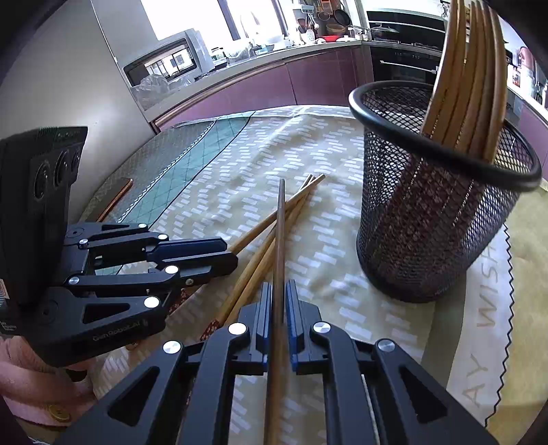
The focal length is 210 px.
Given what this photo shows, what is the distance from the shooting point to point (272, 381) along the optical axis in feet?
0.289

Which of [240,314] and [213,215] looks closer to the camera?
[240,314]

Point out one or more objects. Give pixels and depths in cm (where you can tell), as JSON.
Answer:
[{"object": "darker brown chopstick", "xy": [282, 223], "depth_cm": 15.1}, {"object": "black mesh holder", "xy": [428, 233]}, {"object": "pink sleeve", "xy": [31, 383]}]

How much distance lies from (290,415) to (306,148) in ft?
0.798

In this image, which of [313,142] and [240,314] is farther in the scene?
[313,142]

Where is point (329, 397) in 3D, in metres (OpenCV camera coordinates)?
(0.017, 0.051, 0.050)

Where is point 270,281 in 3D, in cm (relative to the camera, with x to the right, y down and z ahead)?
(-0.4, 3.0, 13.9)

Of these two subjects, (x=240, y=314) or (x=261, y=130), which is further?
(x=261, y=130)

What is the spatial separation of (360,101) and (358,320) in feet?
0.360

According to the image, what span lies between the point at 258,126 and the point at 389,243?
0.265 m

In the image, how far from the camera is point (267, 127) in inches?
10.61

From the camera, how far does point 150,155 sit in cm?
36.9

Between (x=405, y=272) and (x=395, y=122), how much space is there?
0.264ft

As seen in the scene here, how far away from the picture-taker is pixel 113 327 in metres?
0.062

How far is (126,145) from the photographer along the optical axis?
0.392 metres

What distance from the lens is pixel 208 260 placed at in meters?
0.130

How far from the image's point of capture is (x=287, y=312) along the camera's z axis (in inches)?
3.76

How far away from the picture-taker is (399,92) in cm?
7.8
